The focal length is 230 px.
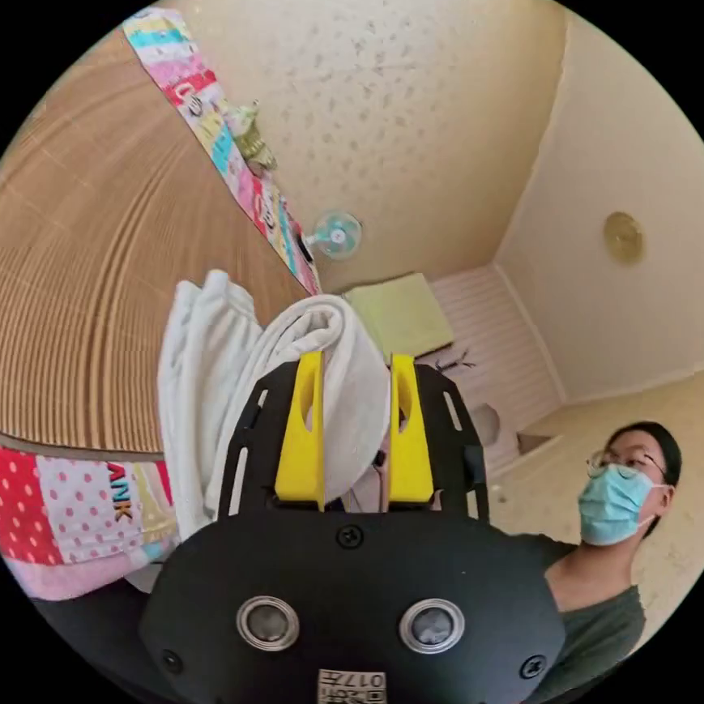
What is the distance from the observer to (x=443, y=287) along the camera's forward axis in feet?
9.483

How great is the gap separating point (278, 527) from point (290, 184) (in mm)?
1791

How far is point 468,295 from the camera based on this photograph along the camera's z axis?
2.815m

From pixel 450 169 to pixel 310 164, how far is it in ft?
3.654

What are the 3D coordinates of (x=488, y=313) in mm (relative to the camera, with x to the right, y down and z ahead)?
(1823, -532, 2714)

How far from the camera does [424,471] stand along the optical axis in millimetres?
66

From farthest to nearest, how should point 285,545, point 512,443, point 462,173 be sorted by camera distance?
point 512,443, point 462,173, point 285,545

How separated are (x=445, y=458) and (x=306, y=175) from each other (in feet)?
5.834

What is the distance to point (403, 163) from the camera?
134.1 cm

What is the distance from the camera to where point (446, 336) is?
2.500 metres

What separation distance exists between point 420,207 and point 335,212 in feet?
2.898

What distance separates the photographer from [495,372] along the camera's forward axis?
2.517 m

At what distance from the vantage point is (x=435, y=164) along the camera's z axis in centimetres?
136.2

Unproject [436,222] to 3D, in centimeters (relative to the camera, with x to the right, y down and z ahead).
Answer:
(83.0, -130.5, 199.8)

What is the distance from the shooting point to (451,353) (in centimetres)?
266.1

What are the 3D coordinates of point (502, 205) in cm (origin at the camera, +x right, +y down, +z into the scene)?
(157.2, -157.3, 181.4)

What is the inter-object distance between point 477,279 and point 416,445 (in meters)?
3.447

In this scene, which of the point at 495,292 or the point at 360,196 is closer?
the point at 360,196

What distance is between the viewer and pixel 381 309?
2524 mm

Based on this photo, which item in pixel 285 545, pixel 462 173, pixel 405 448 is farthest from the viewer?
pixel 462 173

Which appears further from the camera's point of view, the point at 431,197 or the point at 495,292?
the point at 495,292

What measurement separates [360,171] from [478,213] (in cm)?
138.7

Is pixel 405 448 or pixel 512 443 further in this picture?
pixel 512 443
